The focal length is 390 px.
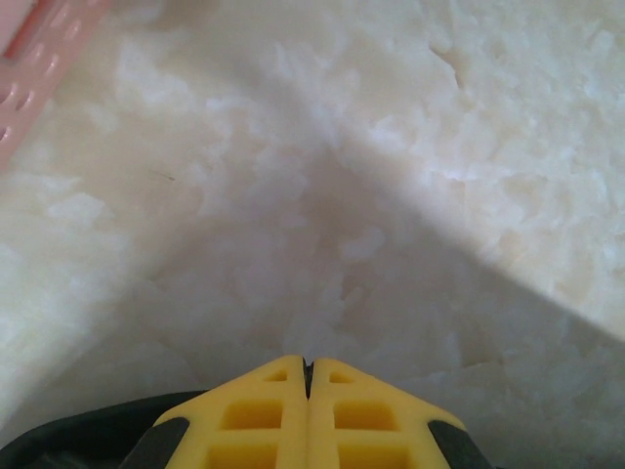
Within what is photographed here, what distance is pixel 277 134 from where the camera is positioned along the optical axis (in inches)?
7.09

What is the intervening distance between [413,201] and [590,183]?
0.409 ft

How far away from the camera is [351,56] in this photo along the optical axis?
0.600 feet

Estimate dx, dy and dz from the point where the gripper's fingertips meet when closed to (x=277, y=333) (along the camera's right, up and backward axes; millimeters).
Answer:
(-15, -15, -104)

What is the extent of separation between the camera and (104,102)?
0.519 feet

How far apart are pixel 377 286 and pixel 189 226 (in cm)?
10.2

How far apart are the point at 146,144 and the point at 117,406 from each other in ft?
0.400

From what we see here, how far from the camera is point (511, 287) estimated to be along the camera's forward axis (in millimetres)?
234

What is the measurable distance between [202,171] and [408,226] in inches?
4.33

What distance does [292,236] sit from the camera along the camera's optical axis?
19.1 centimetres

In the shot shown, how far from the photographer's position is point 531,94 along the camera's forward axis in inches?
8.43

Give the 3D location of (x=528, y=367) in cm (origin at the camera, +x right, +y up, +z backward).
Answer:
(14.6, -8.5, -25.0)

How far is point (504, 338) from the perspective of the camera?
24.0cm

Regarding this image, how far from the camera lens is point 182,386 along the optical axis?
188mm

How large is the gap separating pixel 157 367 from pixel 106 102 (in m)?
0.122

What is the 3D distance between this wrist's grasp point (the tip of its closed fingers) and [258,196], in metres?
0.106

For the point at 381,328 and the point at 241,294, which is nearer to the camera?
the point at 241,294

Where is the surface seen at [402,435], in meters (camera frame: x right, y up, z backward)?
(0.015, -0.031, -0.060)

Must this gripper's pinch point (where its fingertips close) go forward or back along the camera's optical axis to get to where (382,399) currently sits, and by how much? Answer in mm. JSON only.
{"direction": "back", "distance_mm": 22}

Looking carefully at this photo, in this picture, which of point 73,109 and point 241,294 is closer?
point 73,109

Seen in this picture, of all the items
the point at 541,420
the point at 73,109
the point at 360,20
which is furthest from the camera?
the point at 541,420

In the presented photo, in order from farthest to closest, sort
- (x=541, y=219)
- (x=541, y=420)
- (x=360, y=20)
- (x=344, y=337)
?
(x=541, y=420), (x=541, y=219), (x=344, y=337), (x=360, y=20)

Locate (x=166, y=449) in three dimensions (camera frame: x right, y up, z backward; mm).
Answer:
(-20, -31, -55)

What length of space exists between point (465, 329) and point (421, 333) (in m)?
0.030

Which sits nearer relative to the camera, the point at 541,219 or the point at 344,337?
the point at 344,337

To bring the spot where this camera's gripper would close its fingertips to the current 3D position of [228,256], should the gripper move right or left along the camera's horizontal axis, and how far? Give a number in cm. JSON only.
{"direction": "left", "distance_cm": 3.8}

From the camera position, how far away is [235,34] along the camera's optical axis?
168 millimetres
